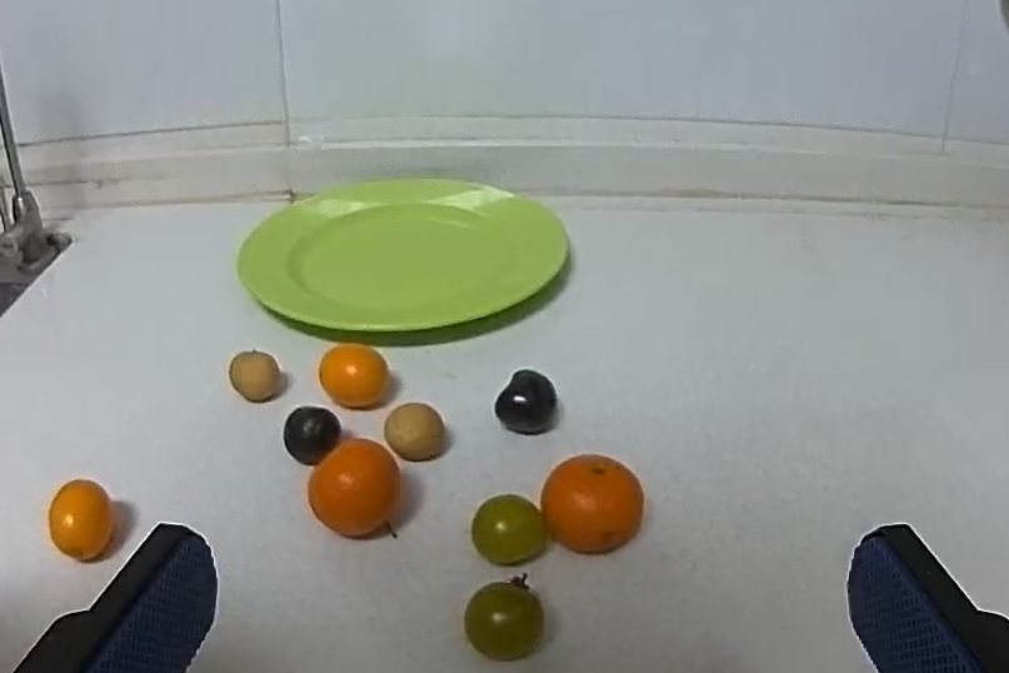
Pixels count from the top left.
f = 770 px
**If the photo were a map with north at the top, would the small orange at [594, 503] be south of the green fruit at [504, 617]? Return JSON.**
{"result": "no"}

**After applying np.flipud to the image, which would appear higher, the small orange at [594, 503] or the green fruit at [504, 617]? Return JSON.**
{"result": "the green fruit"}

